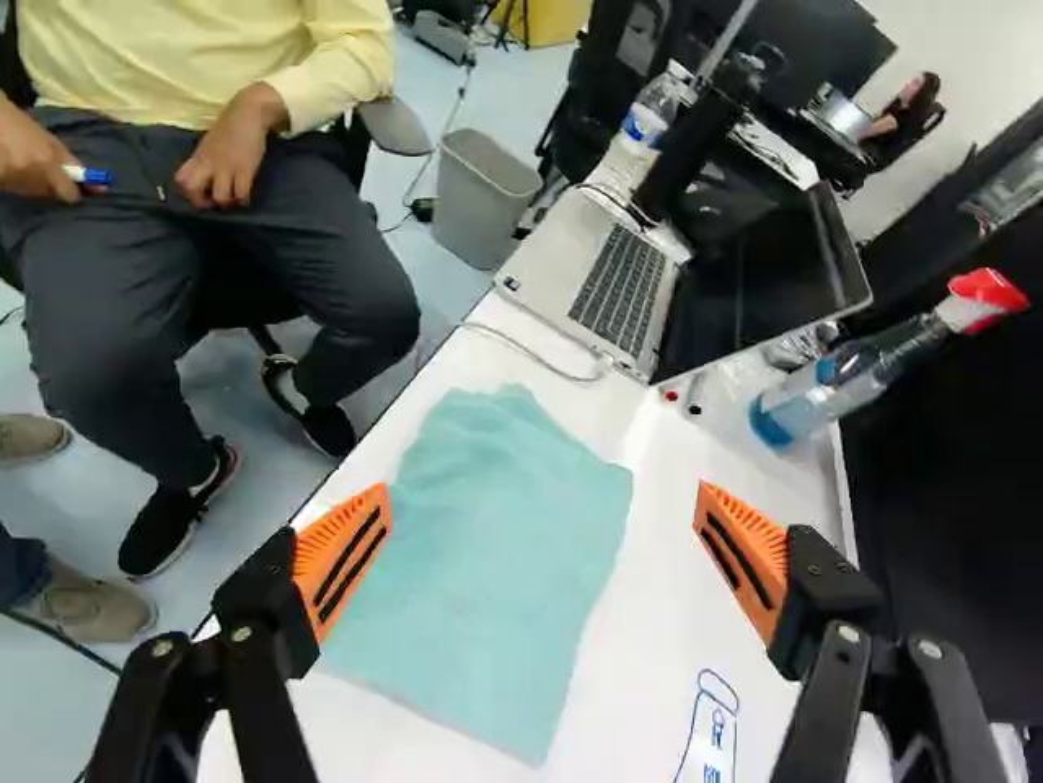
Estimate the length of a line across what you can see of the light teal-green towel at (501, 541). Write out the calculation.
Physical span: about 23.4 cm
Opposite edges: (428, 716), (553, 421)
Apparent span = sqrt((553 - 428)^2 + (716 - 421)^2) = 320 px
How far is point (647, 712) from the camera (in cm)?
29.0
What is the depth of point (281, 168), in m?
0.587
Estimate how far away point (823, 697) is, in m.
0.088
